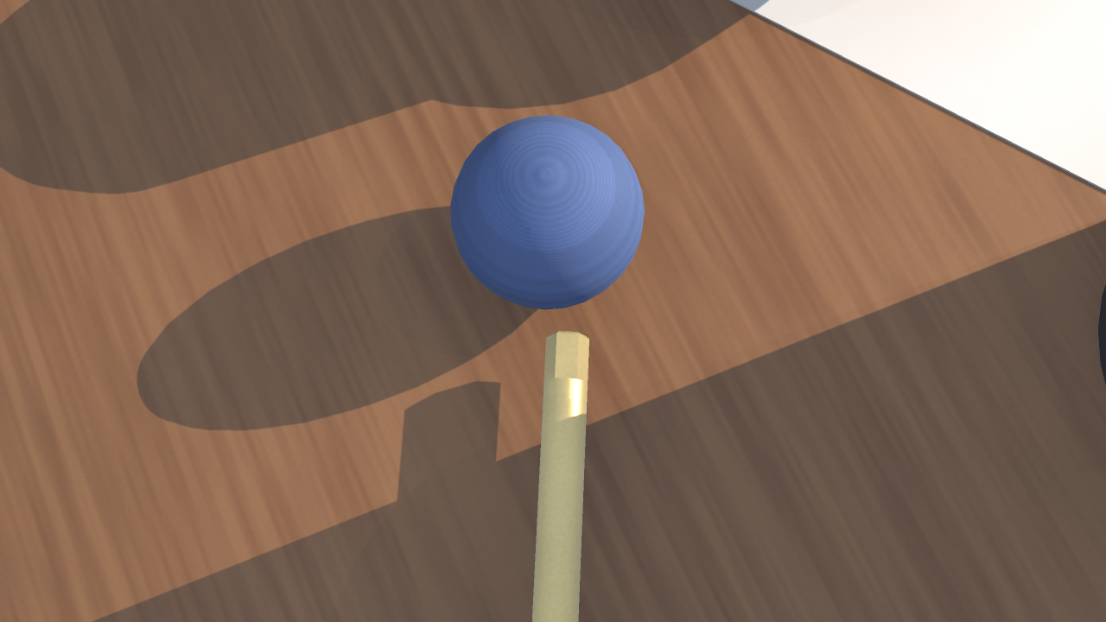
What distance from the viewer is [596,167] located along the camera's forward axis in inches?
8.74

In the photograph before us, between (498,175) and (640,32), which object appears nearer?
(498,175)

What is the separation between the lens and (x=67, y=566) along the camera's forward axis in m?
0.238

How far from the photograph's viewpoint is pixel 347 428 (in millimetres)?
246

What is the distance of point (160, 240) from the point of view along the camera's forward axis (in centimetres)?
25.8

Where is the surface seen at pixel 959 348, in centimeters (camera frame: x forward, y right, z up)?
(24.9, 8.8, -0.8)

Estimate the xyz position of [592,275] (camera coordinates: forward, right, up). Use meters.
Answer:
(0.226, 0.008, 0.007)

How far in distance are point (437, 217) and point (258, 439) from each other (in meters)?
0.062

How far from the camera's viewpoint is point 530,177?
21.9cm

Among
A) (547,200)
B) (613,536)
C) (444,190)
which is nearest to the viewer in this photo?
(547,200)

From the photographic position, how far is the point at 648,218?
0.259m

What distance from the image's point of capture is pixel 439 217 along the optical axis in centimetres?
25.9

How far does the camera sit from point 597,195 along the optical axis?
0.724ft

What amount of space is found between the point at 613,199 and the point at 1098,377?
0.373ft

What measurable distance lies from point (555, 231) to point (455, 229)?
0.078 feet

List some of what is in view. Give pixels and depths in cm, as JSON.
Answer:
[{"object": "ball", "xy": [547, 212], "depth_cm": 21.8}]

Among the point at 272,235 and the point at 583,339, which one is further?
the point at 272,235

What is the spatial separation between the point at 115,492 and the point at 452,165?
0.101 meters
